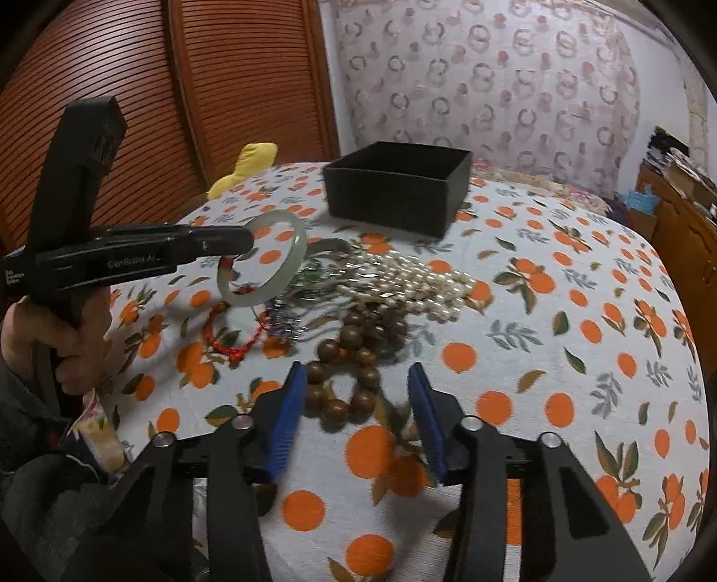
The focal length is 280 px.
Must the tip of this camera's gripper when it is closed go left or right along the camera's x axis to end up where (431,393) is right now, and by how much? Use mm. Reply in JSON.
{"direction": "right", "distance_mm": 26}

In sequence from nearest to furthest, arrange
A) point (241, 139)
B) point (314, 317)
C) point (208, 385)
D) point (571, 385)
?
point (571, 385), point (208, 385), point (314, 317), point (241, 139)

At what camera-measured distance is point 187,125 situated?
24.84 inches

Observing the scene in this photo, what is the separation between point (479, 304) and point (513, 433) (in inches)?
3.66

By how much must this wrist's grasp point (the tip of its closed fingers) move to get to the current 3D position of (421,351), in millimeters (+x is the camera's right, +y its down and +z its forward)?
(37, -7, 29)

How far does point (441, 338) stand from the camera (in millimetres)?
163

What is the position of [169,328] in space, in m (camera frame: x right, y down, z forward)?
(-0.159, 0.023, 0.194)

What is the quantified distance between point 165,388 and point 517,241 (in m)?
0.321

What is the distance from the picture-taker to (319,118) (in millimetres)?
1153

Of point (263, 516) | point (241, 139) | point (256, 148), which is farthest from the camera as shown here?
point (241, 139)

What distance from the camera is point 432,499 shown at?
9.8 centimetres

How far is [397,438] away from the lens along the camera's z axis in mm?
123

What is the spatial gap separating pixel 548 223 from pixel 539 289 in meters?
0.131

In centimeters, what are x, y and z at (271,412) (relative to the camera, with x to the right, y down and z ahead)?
(-2.8, 3.6, 8.1)

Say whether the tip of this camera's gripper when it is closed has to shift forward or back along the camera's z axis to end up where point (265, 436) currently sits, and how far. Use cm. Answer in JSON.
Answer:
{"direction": "back", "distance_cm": 6.0}

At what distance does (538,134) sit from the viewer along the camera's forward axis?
136.8cm

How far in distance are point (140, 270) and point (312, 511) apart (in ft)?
0.454

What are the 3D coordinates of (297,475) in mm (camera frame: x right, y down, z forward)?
(-29, 84, 113)

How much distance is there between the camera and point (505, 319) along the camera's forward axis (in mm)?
167

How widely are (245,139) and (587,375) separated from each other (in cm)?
112.6

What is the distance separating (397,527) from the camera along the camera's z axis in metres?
0.091

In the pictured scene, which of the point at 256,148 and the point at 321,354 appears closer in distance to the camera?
the point at 321,354

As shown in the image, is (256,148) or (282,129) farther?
(282,129)

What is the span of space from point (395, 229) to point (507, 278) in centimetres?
11.5

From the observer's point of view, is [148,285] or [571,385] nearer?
[571,385]

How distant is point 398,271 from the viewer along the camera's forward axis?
0.612 feet

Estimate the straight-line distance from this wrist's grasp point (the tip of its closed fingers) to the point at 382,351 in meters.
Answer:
0.028
